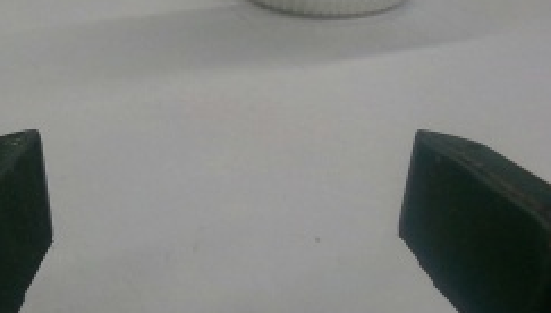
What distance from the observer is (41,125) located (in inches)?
7.84

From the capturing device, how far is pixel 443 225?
0.099 metres

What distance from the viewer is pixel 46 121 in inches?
7.94

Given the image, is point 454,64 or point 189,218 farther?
point 454,64

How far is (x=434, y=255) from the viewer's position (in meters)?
0.101

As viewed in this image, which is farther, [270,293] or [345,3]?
[345,3]

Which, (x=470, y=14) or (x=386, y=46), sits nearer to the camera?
(x=386, y=46)

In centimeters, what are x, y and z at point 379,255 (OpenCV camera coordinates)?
(3.5, 3.4, 17.1)

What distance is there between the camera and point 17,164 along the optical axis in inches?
3.30

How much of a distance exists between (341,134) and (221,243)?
0.278 ft

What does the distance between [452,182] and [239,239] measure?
0.284 ft

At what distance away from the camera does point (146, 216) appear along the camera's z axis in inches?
6.61

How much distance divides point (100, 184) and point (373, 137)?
119mm

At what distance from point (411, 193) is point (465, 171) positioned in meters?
0.016

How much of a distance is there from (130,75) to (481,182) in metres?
0.188

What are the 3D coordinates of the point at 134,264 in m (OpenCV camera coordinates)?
(-0.045, 0.034, 0.151)

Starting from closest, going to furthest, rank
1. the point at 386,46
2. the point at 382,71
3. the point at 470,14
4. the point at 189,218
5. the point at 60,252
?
the point at 60,252, the point at 189,218, the point at 382,71, the point at 386,46, the point at 470,14

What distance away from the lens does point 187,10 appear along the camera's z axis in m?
0.308

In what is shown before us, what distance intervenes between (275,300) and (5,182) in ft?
0.305

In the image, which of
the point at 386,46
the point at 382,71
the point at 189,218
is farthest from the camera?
the point at 386,46

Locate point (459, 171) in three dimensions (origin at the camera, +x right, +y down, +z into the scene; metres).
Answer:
(0.033, 0.003, 0.095)

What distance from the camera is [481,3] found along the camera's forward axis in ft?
1.215

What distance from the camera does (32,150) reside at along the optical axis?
9.1 cm
